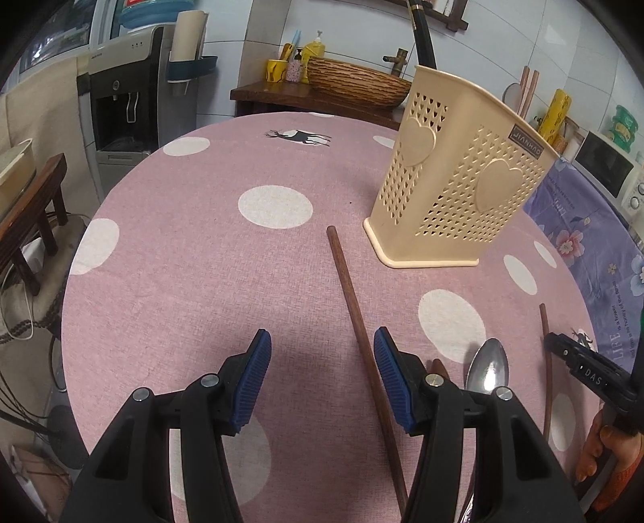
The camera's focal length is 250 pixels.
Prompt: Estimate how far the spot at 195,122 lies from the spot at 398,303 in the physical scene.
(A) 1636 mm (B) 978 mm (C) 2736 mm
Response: B

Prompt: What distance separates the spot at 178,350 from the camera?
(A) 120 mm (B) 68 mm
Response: A

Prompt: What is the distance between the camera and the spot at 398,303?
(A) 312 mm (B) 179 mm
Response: B

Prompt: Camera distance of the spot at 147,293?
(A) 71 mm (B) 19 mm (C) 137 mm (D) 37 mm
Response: C

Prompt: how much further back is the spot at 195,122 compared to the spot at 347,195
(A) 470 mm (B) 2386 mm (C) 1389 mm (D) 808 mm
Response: A

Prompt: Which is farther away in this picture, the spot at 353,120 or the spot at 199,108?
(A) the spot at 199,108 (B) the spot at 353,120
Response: A

